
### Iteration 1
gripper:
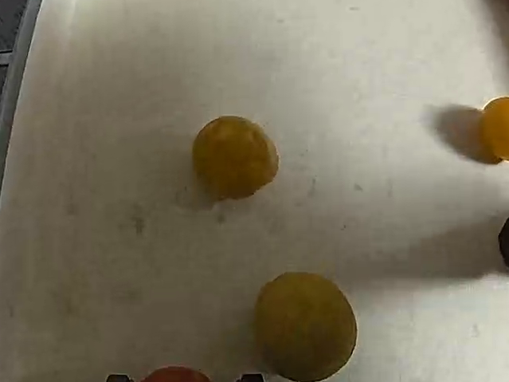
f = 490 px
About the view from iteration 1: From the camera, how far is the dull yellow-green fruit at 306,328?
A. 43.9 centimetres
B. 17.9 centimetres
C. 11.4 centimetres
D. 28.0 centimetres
C.

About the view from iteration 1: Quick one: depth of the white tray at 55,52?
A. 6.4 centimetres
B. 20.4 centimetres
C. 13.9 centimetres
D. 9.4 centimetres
C.


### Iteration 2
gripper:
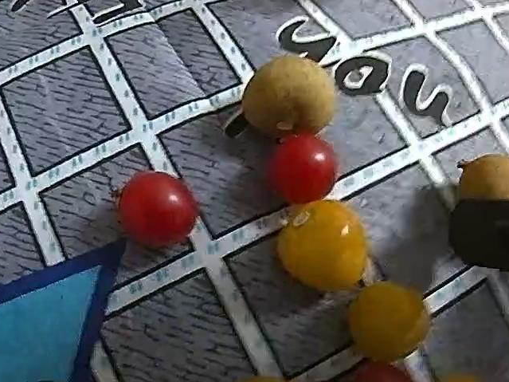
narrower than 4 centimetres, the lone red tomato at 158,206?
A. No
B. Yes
B.

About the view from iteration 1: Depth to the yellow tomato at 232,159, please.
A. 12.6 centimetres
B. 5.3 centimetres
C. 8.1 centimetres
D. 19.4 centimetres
A.

